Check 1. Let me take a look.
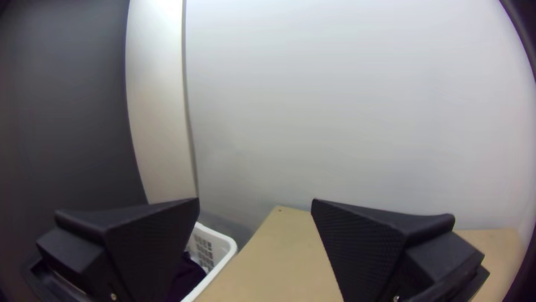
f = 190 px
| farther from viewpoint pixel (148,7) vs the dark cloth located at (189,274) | pixel (148,7) |
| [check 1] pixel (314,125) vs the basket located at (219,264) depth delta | 0.122 m |
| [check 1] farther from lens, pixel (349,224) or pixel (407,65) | pixel (407,65) |
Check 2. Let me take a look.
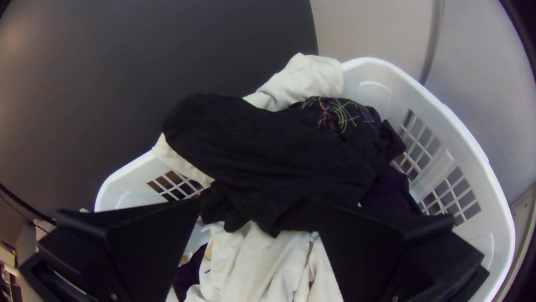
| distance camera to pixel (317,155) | 0.183 m |
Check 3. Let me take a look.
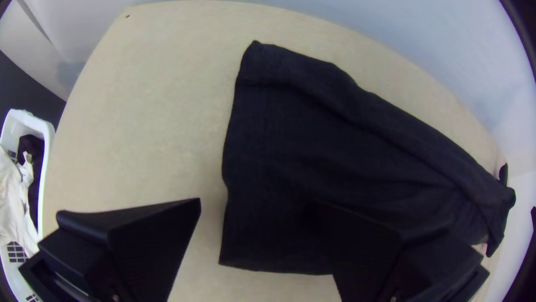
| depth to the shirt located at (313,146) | 0.136 m |
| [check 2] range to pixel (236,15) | 0.562 m |
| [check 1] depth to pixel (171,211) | 0.076 m |
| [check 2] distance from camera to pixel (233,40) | 0.631 m |
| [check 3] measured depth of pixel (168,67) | 0.159 m |
